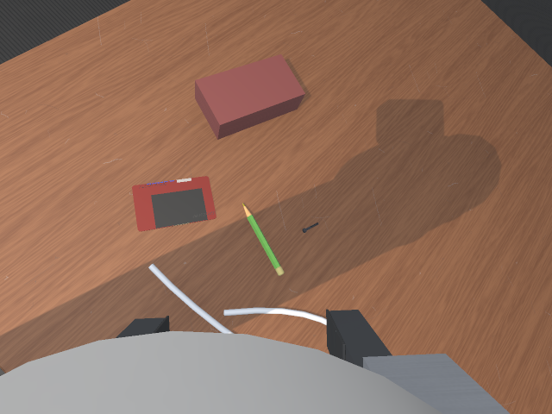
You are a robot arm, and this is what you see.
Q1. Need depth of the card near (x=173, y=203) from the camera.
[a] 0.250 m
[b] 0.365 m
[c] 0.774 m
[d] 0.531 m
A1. [b]

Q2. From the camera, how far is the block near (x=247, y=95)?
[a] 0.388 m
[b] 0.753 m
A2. [a]

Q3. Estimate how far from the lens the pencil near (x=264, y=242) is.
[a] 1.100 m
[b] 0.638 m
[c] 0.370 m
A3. [c]

